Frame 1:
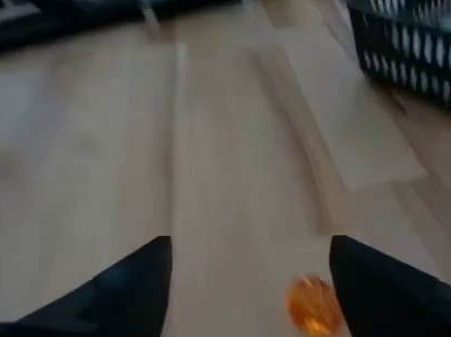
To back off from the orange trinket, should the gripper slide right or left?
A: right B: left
B
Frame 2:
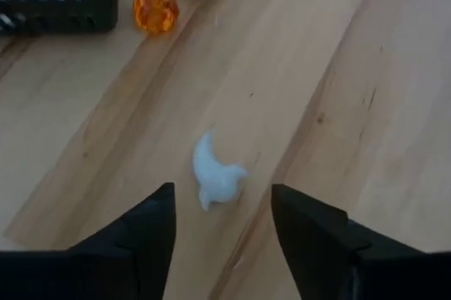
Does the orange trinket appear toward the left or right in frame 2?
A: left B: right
A
